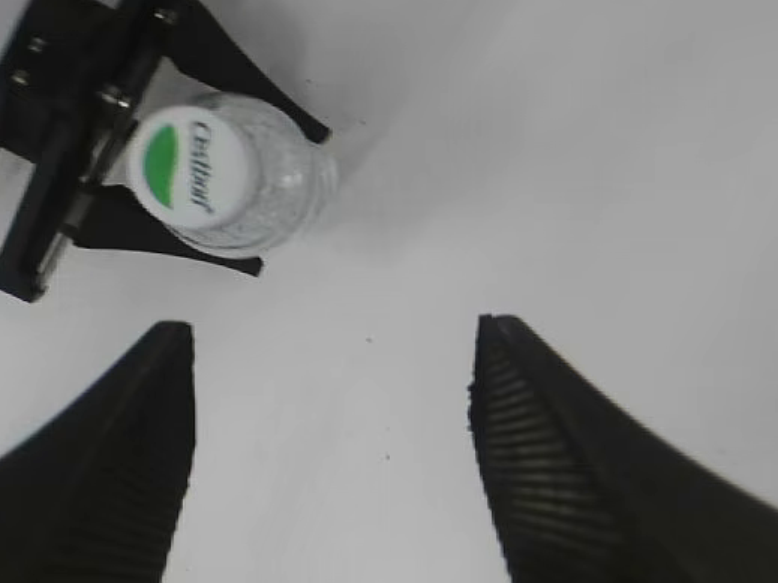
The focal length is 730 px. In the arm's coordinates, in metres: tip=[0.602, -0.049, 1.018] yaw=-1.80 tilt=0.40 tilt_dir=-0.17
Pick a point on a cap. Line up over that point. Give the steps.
Cap: at (194, 162)
Going straight down, the gripper lands at: (340, 259)
Error right in the picture ≈ -0.037 m
Error up in the picture ≈ 0.038 m
Picture right, in the arm's axes = (cos(yaw), sin(yaw)) = (cos(-1.80), sin(-1.80)) = (-0.227, -0.974)
Picture up, in the arm's axes = (-sin(yaw), cos(yaw)) = (0.974, -0.227)
Move = error right × picture right + error up × picture up = -0.037 × (-0.227, -0.974) + 0.038 × (0.974, -0.227) = (0.045, 0.027) m
Target = tip + move = (0.602, -0.049) + (0.045, 0.027) = (0.647, -0.022) m
Length of the move = √(0.045² + 0.027²) = 0.052 m
Already lined up (within 0.02 m)? 0.052 ≥ 0.02, so no
